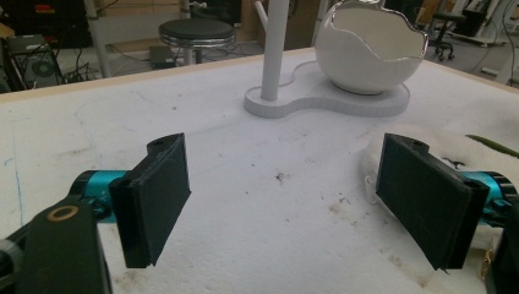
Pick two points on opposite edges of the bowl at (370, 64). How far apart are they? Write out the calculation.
Physical span ≈ 12.6 cm
Opposite edges: (322, 24), (412, 74)
Span in pixels = √((412 - 322)² + (74 - 24)²) = 103 px
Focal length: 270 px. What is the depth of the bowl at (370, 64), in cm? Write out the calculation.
Distance from the camera = focal length · physical span / span in pixels = 270 · 12.6 / 103 = 33.0 cm
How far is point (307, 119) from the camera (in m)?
0.312
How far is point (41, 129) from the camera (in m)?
0.252
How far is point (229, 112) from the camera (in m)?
0.310
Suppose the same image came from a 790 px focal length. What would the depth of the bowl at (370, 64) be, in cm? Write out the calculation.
Distance from the camera = focal length · physical span / span in pixels = 790 · 12.6 / 103 = 96.6 cm
